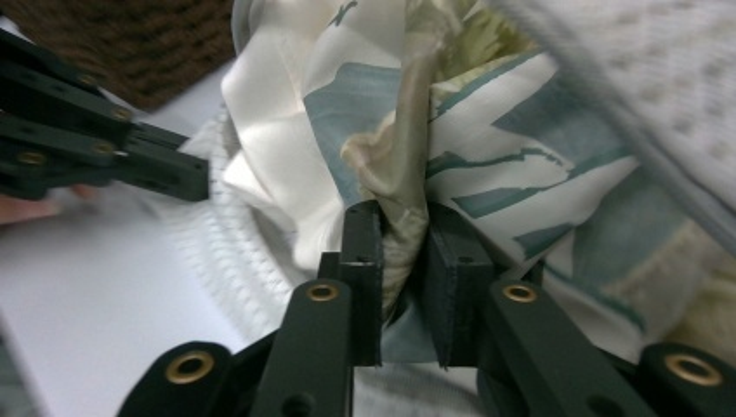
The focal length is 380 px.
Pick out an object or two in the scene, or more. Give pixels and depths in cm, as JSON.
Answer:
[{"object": "patterned cloth", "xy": [486, 157], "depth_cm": 8.1}]

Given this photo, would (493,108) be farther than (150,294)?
No

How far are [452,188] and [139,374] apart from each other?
13.0cm

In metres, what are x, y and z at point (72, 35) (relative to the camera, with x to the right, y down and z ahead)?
(-0.171, -0.100, 0.217)

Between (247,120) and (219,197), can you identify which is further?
(219,197)

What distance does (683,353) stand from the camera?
0.06 metres

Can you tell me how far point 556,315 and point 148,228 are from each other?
17.9 cm

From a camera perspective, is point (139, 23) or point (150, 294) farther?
point (139, 23)

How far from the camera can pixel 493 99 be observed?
0.08 metres

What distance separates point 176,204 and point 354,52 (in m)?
0.13

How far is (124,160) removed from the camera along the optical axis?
0.527 ft

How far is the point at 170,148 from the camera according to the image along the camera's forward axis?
0.18m

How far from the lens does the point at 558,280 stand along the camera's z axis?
81 millimetres

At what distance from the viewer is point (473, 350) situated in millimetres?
76

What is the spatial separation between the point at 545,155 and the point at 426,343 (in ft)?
0.17

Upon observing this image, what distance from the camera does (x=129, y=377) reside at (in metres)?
0.14

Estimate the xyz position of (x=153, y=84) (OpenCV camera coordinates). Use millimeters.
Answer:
(-130, -75, 228)

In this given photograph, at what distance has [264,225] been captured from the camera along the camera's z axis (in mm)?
148
